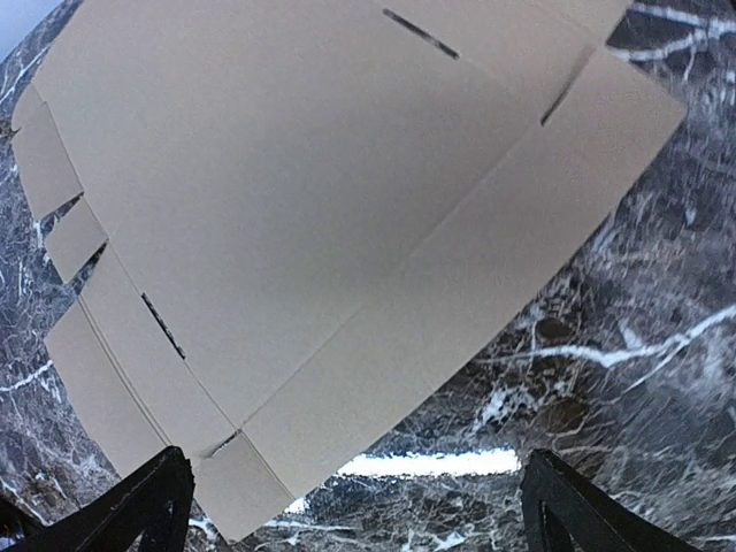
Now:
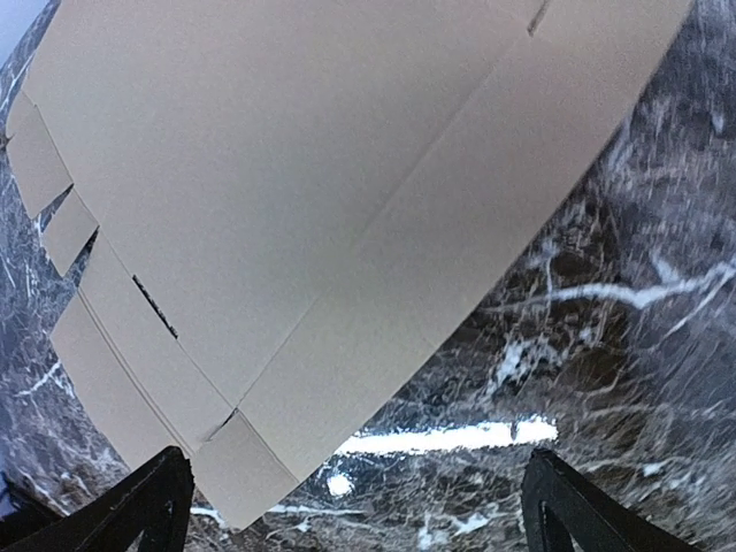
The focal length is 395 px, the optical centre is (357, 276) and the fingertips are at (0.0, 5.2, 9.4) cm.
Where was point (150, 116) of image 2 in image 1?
[163, 128]
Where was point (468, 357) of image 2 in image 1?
[459, 399]
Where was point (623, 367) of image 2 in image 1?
[588, 415]
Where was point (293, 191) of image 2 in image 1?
[315, 238]
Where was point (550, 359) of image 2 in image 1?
[528, 405]
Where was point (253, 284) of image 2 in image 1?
[268, 318]
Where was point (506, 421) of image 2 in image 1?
[487, 454]
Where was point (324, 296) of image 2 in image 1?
[336, 337]
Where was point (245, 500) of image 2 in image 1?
[242, 514]
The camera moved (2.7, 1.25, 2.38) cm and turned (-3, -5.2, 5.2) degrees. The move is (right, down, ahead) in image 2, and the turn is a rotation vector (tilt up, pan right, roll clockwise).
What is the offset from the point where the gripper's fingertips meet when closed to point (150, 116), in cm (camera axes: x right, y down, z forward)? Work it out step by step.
Same point in image 1: (163, 128)
Lens distortion: too large to triangulate
Depth by eye ≈ 23.7 cm
Right of the camera ≈ -14.7 cm
Down from the camera ≈ -11.3 cm
Offset = (right, down, depth) − fingertips = (-14.7, -11.3, 23.7) − (0.0, 5.2, 9.4) = (-14.7, -16.5, 14.3) cm
Between the fingers? no
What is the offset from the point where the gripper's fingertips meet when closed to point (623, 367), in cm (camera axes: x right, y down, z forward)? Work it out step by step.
Same point in image 1: (588, 415)
Lens distortion: too large to triangulate
Depth by eye ≈ 14.2 cm
Right of the camera ≈ 11.6 cm
Down from the camera ≈ 4.0 cm
Offset = (right, down, depth) − fingertips = (11.6, 4.0, 14.2) − (0.0, 5.2, 9.4) = (11.6, -1.2, 4.8) cm
Between the fingers? no
